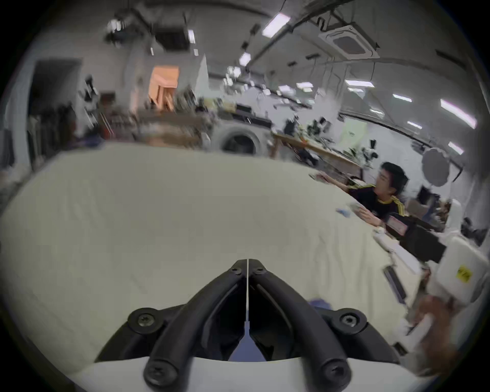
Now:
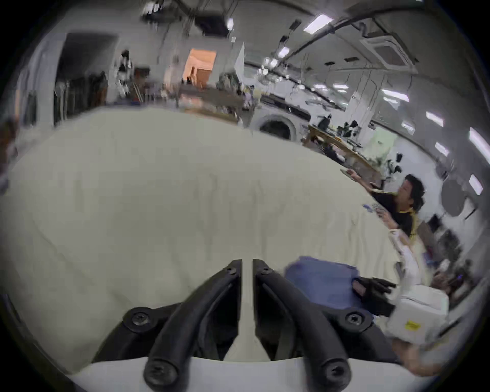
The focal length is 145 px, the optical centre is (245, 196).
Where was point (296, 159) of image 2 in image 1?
[252, 177]
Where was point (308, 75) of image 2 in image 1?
[272, 79]
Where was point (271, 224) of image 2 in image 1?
[204, 270]
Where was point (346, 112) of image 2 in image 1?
[313, 110]
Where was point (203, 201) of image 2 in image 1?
[138, 256]
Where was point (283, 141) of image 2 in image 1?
[242, 157]
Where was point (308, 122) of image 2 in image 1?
[270, 130]
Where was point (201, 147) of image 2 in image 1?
[145, 190]
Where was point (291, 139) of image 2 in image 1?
[257, 152]
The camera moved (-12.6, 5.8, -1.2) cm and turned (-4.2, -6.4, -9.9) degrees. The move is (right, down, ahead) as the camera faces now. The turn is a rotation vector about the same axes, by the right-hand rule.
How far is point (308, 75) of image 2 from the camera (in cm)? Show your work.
In image 1: (272, 79)
Lens distortion: too large to triangulate
Estimated depth ≈ 552.4 cm
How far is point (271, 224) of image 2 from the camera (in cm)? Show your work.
In image 1: (204, 270)
Lens distortion: too large to triangulate
Estimated depth ≈ 28.7 cm
